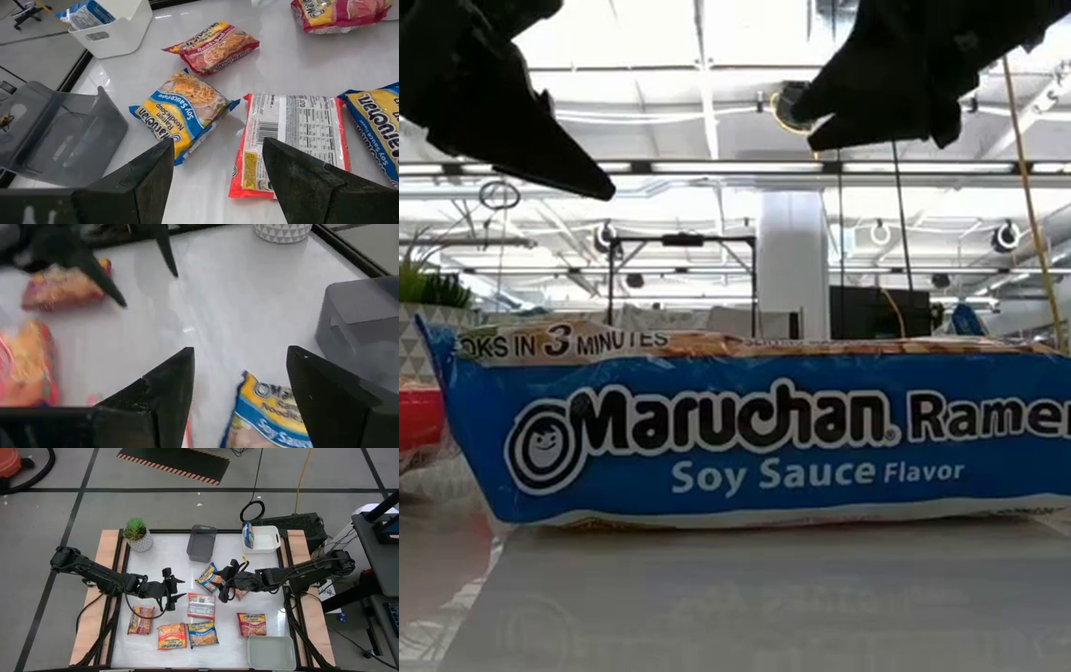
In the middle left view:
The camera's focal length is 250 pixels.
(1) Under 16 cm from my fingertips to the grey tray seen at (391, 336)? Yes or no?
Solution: no
